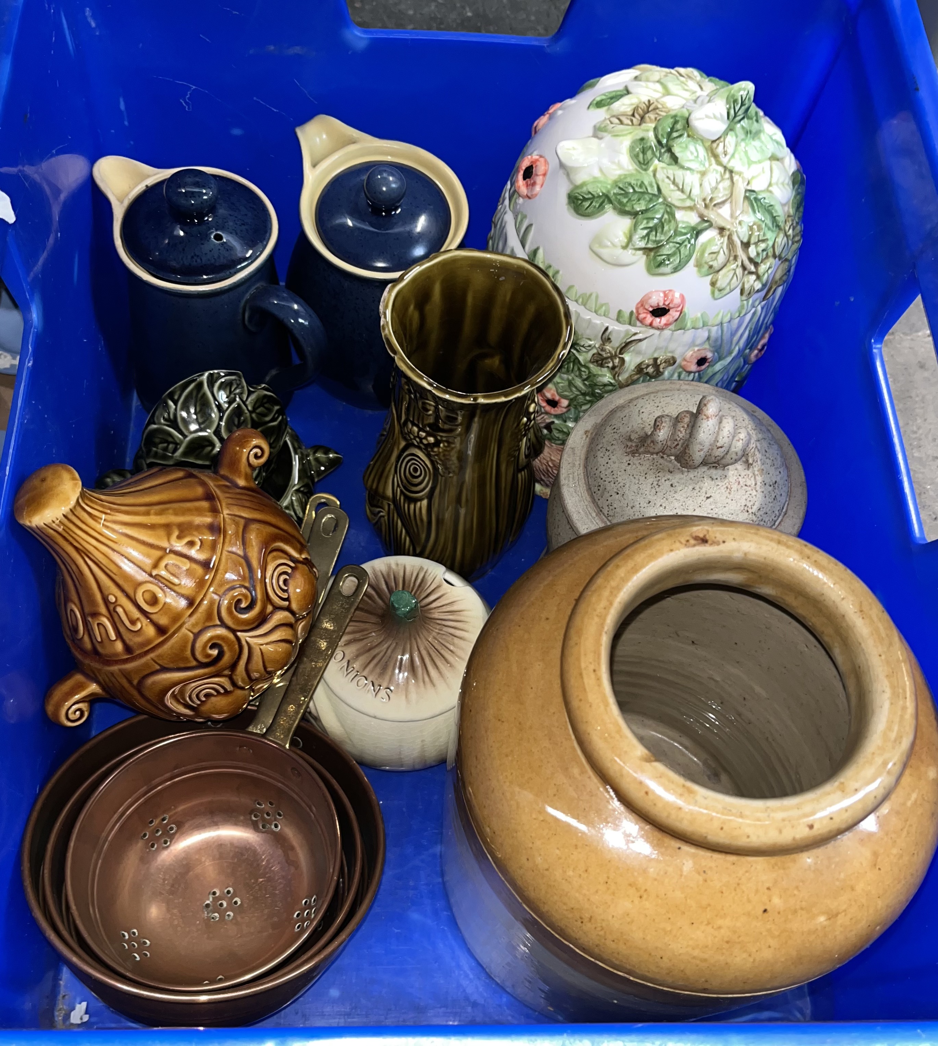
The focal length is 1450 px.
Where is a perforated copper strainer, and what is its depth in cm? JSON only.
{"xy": [213, 843], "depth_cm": 71.5}
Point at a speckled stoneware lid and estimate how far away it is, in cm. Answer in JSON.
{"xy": [678, 461], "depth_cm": 69.6}
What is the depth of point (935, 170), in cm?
70.9
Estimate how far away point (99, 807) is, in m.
0.683
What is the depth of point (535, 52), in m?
0.797
